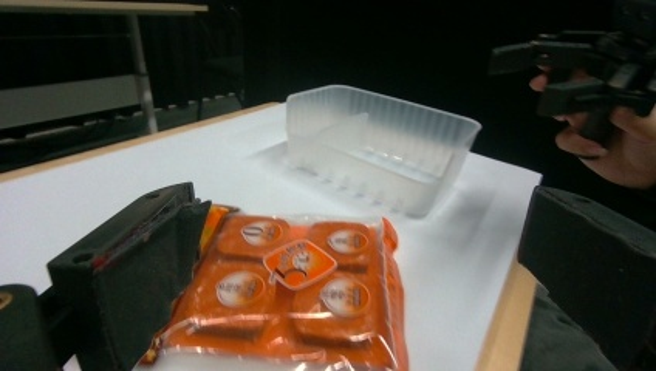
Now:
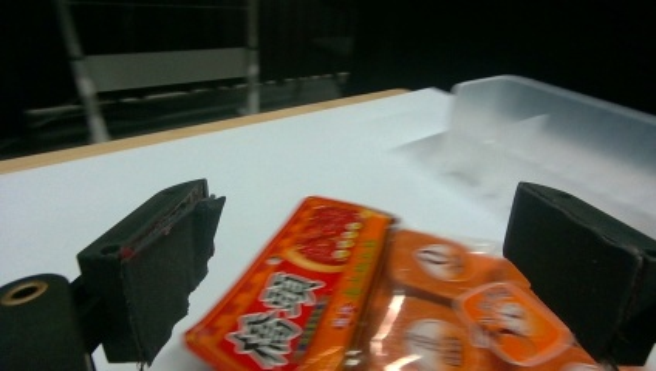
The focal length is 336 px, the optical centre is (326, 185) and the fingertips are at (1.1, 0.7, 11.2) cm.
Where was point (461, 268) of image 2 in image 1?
[274, 235]
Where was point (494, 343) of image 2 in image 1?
[280, 279]
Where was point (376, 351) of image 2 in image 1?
[194, 299]
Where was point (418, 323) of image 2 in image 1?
[229, 276]
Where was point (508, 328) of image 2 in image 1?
[294, 268]
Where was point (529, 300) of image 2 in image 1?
[320, 247]
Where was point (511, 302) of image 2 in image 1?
[304, 251]
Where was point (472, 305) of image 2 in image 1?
[274, 258]
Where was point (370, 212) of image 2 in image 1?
[215, 207]
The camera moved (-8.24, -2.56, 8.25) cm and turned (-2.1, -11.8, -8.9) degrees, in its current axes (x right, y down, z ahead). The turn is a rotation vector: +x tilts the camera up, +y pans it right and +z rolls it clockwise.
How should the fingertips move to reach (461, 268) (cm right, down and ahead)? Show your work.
Same point in image 1: (274, 235)
Lens distortion: small
Corrected for the turn = (274, 235) rotated by (2.1, 11.8, 8.9) degrees = (337, 219)
Parallax in x = 337 - 461 = -124 px
Pixels from centre = 337 - 326 = 11 px
Depth = (focal length * move right - pixels from centre * move ahead) / parallax = (336 * (-8.24) - 11 * 8.25) / (-124) = (-2768.64 - 90.75) / (-124) = -2859.39 / (-124) = 23.1 cm
Right of the camera ~ 9.4 cm
Down from the camera ~ 5.8 cm
Offset = (right, down, depth) - fingertips = (9.4, 5.8, 23.1) - (1.1, 0.7, 11.2) = (8.3, 5.1, 11.9) cm
Between the fingers? no
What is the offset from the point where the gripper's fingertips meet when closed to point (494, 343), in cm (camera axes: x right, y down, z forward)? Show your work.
Same point in image 1: (280, 279)
Lens distortion: small
Corrected for the turn = (280, 279) rotated by (2.1, 11.8, 8.9) degrees = (337, 262)
Parallax in x = 337 - 494 = -157 px
Pixels from centre = 337 - 326 = 11 px
Depth = (focal length * move right - pixels from centre * move ahead) / parallax = (336 * (-8.24) - 11 * 8.25) / (-157) = (-2768.64 - 90.75) / (-157) = -2859.39 / (-157) = 18.2 cm
Right of the camera ~ 9.2 cm
Down from the camera ~ 8.7 cm
Offset = (right, down, depth) - fingertips = (9.2, 8.7, 18.2) - (1.1, 0.7, 11.2) = (8.1, 8.0, 7.0) cm
Between the fingers? no
